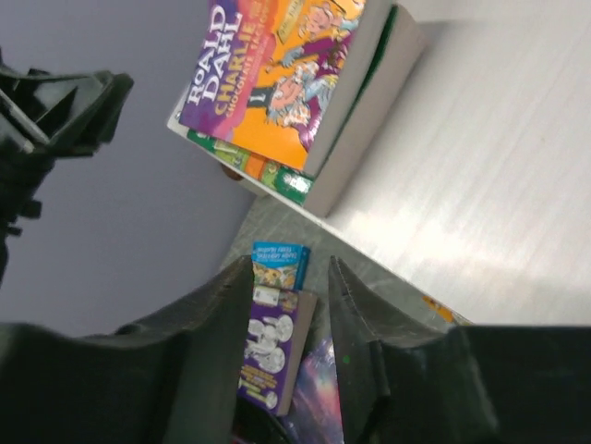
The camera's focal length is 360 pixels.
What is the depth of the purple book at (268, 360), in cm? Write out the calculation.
Actual size ≈ 19.5 cm
Edges: (257, 405), (286, 290)
Apparent size = √((286 - 257)² + (405 - 290)²) = 119 px
Depth = focal length × actual size / apparent size = 360 × 19.5 / 119 = 59.0 cm
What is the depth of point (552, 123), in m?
0.163
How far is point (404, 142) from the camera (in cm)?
21.4
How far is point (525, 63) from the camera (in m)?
0.181
